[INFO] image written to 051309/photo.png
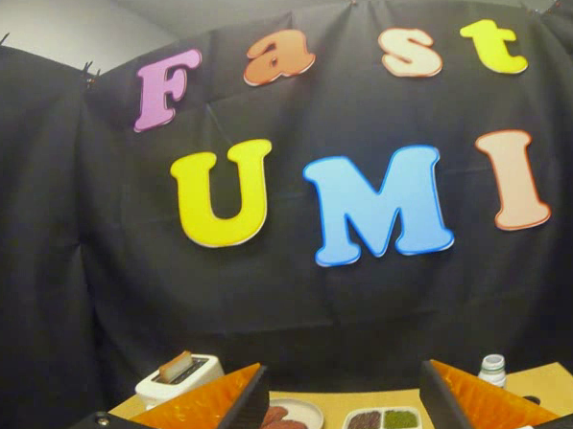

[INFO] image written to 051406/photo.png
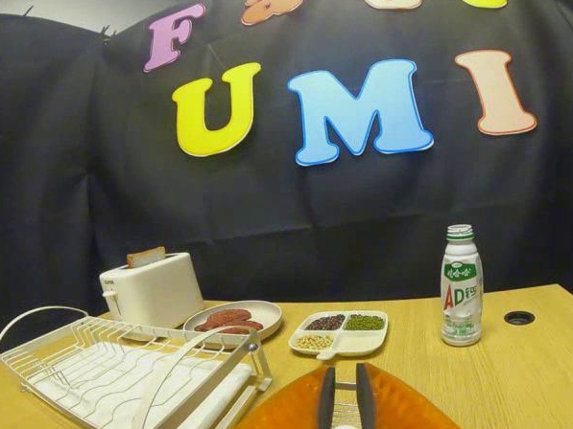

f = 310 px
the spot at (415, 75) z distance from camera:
66 centimeters
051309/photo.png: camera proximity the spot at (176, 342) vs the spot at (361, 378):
The spot at (361, 378)
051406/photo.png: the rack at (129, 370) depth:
39 centimeters
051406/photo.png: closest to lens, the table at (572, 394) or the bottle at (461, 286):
The table
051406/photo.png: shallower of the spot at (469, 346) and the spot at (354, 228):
The spot at (469, 346)
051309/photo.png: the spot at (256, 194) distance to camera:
77 centimeters
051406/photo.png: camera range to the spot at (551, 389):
19 centimeters
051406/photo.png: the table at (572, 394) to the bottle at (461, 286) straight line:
22 centimeters
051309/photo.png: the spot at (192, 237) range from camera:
81 centimeters
